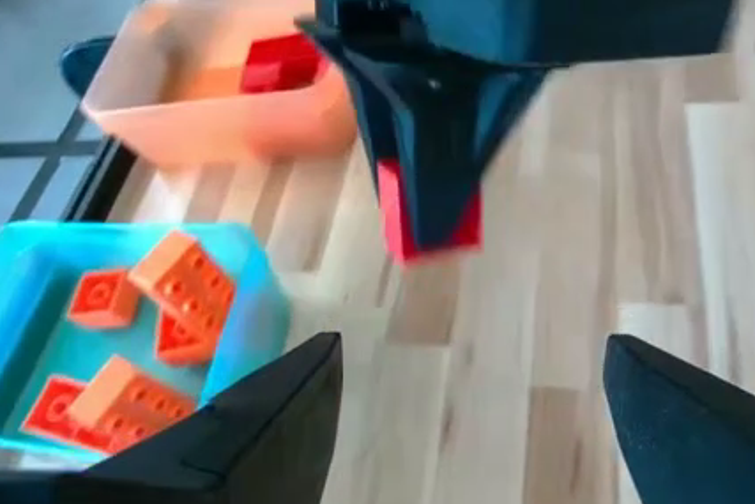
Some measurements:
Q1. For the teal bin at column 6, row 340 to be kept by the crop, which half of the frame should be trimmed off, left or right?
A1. right

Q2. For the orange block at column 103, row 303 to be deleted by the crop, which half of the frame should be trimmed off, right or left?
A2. left

